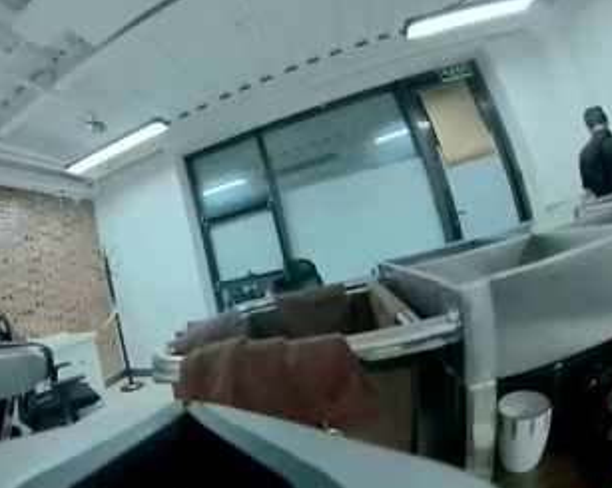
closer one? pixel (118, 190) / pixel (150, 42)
Pixel (150, 42) is closer.

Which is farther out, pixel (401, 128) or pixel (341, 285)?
Pixel (401, 128) is further.

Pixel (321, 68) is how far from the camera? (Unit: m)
I'd say 3.00 m.

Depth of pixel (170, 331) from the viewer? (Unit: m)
About 3.19 m from the camera.

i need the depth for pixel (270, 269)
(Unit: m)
It's about 3.38 m away.

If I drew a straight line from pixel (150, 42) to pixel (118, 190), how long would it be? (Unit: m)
Just about 2.11 m.

